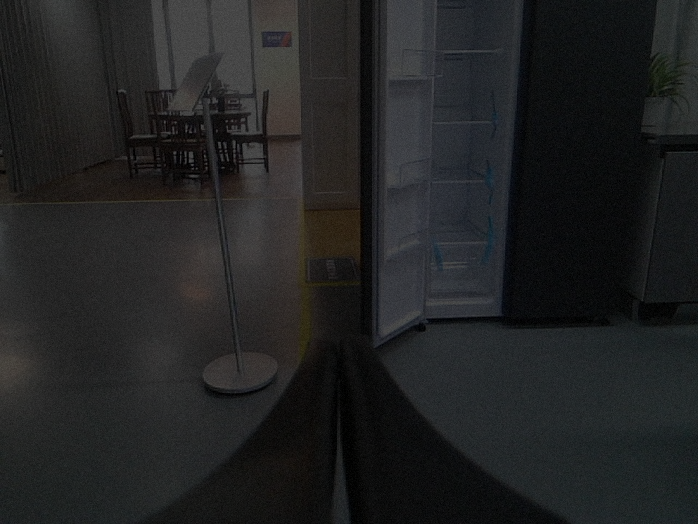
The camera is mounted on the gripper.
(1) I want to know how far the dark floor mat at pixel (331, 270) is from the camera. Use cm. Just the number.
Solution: 308
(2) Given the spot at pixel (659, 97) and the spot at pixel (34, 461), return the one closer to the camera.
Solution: spot at pixel (34, 461)
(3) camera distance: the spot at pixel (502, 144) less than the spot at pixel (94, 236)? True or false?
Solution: true
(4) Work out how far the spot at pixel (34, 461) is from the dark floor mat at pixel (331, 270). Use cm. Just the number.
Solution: 180
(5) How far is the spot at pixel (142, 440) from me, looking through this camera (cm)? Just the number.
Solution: 162
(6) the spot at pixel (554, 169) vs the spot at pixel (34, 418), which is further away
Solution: spot at pixel (554, 169)
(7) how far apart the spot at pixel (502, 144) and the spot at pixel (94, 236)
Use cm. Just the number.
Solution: 305
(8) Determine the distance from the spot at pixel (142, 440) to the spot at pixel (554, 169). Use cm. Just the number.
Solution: 176
